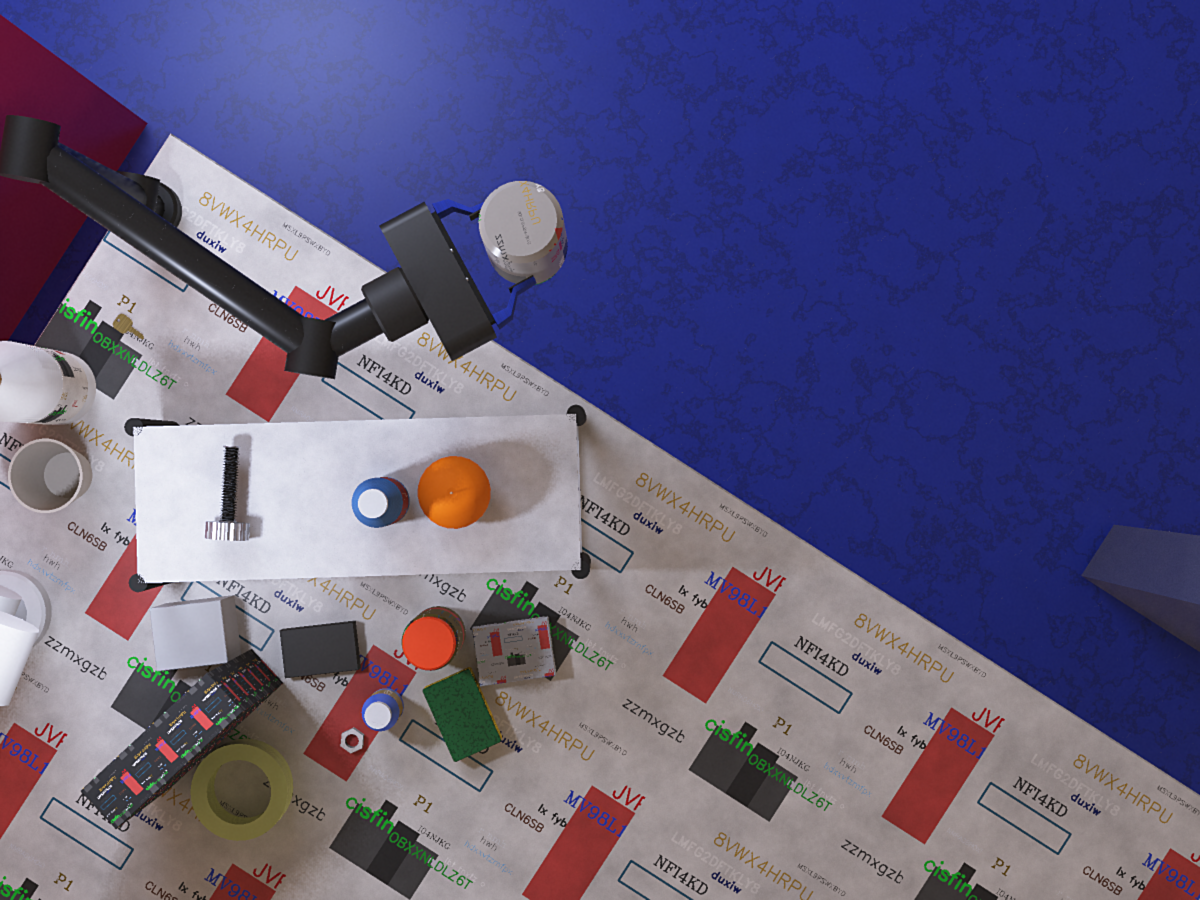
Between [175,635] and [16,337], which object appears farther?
[16,337]

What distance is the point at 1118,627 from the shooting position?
133.01 inches

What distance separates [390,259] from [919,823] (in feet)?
4.439

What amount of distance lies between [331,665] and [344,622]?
0.174 ft

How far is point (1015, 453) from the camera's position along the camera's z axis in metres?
3.380

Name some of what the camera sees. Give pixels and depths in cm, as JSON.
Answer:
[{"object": "box", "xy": [181, 737], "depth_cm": 223.4}, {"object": "bottle", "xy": [382, 709], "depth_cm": 242.7}]

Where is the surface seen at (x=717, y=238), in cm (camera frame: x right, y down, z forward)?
(18.9, -34.0, 338.2)

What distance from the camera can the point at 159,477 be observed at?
2315 millimetres

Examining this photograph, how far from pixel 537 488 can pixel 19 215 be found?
3.771ft

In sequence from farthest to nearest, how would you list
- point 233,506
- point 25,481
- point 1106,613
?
point 1106,613 > point 25,481 > point 233,506

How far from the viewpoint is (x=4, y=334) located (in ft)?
10.980

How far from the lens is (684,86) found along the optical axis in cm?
338.3

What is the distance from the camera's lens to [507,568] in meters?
2.315

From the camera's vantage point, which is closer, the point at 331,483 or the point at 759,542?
the point at 331,483

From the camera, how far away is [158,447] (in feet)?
7.597

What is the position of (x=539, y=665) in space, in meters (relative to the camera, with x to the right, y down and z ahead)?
(-0.072, 0.256, 2.495)

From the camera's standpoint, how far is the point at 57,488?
2.519m

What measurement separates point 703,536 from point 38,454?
0.793 metres
